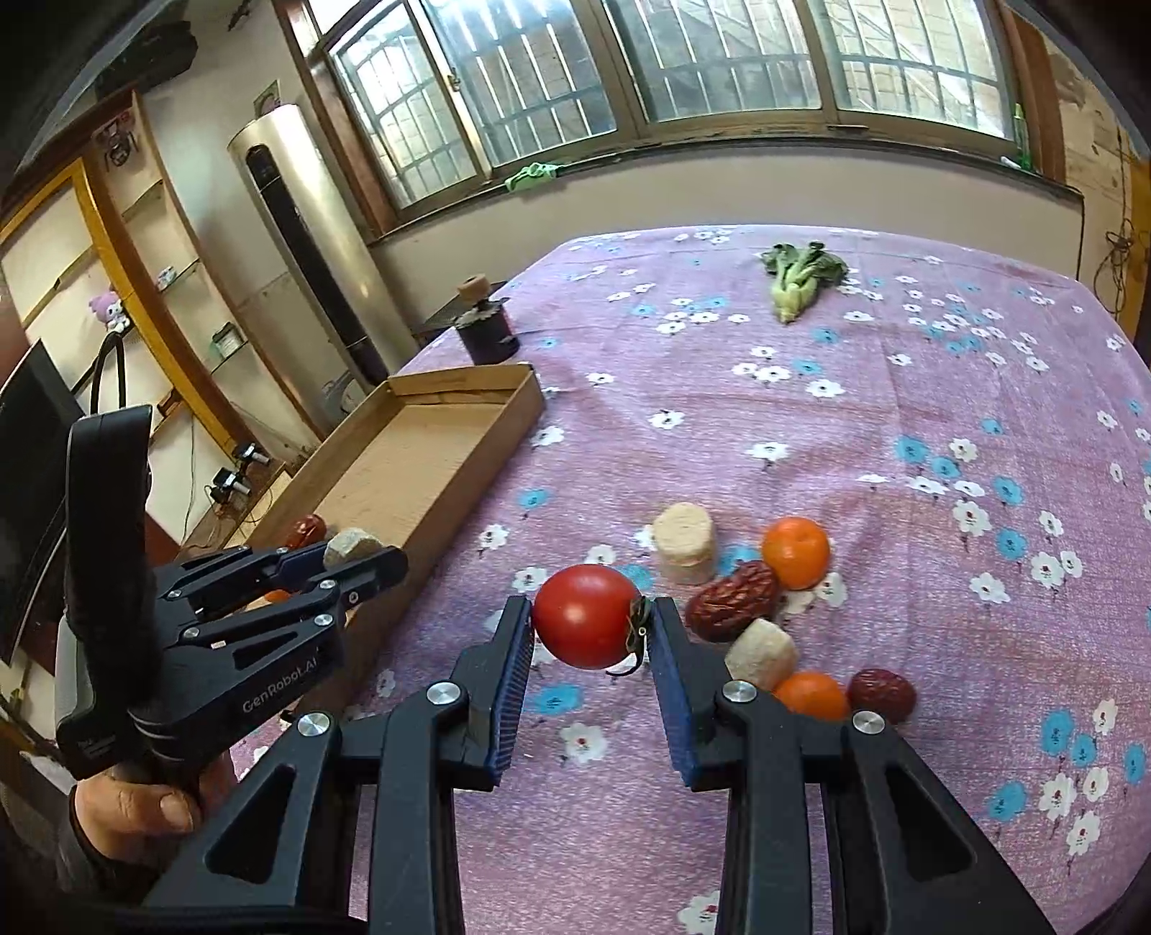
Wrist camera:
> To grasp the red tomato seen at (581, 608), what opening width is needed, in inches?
About 1.0 inches
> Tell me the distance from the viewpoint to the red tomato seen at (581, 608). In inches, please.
About 4.2 inches
